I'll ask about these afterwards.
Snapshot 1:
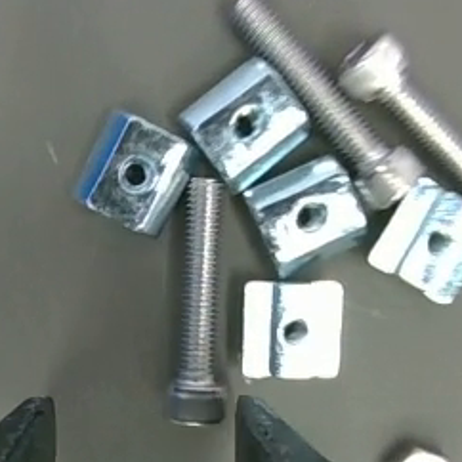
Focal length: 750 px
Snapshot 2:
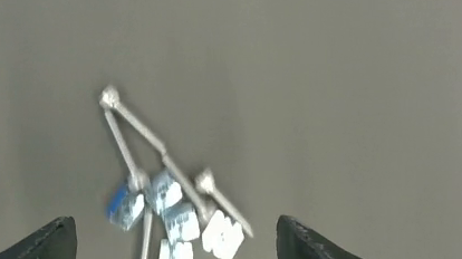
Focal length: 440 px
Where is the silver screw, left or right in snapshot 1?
right
